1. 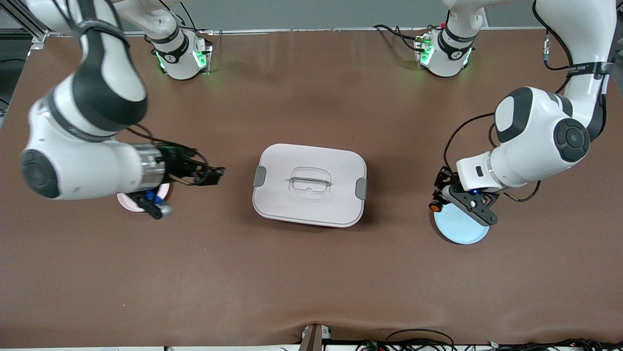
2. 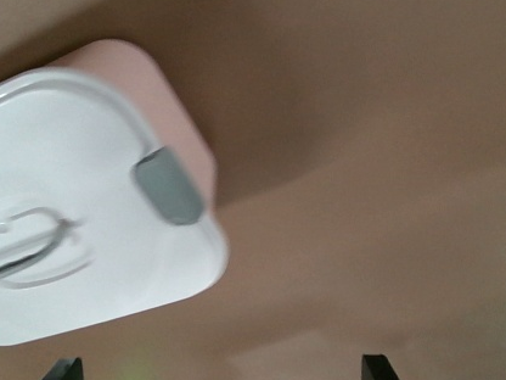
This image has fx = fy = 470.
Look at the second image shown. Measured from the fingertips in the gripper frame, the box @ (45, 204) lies 15.5 cm left, 2.6 cm up and 22.0 cm forward.
